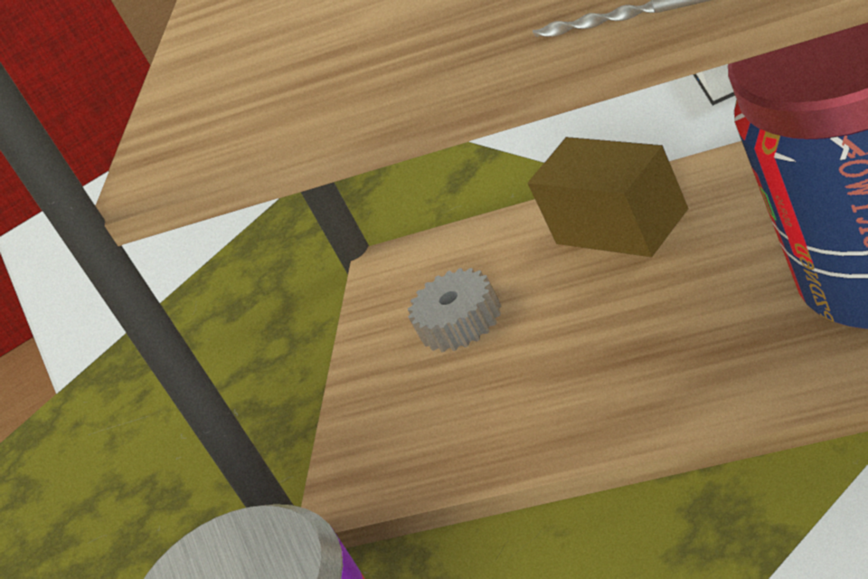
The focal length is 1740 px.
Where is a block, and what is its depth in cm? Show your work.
Pixel: (608, 195)
Edges: (527, 183), (686, 205)
Apparent span = √((686 − 527)² + (205 − 183)²) = 161 px
Actual span ≈ 6.4 cm
Distance = focal length × actual span / apparent span = 1740 × 6.4 / 161 = 69.2 cm
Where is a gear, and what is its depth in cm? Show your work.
Pixel: (454, 309)
Edges: (416, 330), (492, 289)
Apparent span = √((492 − 416)² + (330 − 289)²) = 86 px
Actual span ≈ 3.4 cm
Distance = focal length × actual span / apparent span = 1740 × 3.4 / 86 = 68.8 cm
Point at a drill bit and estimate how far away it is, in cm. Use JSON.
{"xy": [613, 15], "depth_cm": 52.0}
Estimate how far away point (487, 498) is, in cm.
62.0
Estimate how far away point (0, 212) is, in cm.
264.3
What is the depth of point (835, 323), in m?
0.615
